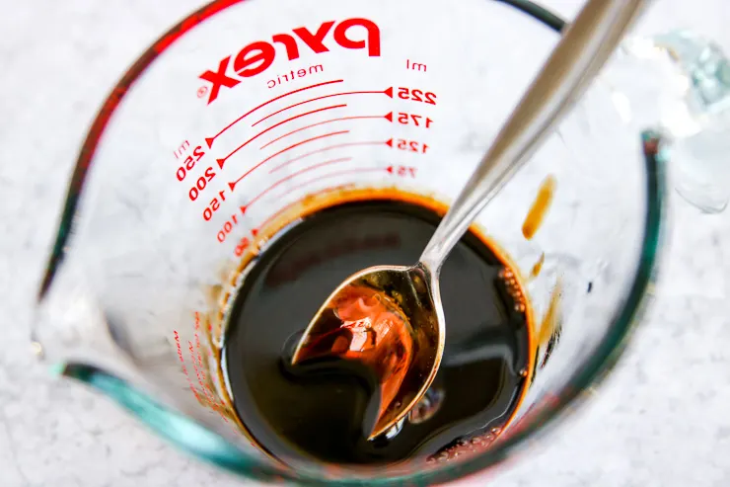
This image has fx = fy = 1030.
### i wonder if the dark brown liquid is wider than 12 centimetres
No.

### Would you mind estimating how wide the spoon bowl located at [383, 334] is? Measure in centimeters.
3.3

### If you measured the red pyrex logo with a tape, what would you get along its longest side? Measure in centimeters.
3.6

